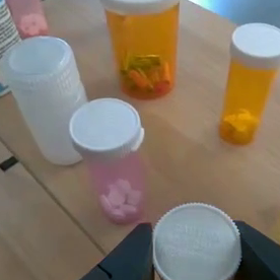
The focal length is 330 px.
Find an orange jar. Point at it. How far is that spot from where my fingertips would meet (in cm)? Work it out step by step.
Where the fingertips would meet: pixel (192, 236), depth ~ 10.9 cm
Orange jar: pixel (139, 43), depth ~ 18.1 cm
Forward = object depth - fingertip depth = 18.1 - 10.9 = 7.2 cm
Right of the fingertips ~ -2.2 cm
Down from the fingertips ~ -9.4 cm
Straight-line distance = sqrt(forward**2 + right**2 + down**2) = sqrt(7.2**2 + (-2.2)**2 + (-9.4)**2) = 12.0 cm
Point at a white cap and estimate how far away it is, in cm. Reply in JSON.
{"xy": [198, 263], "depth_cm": 9.1}
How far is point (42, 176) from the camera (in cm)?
18.2
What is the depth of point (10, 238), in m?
0.323
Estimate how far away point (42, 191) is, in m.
0.355
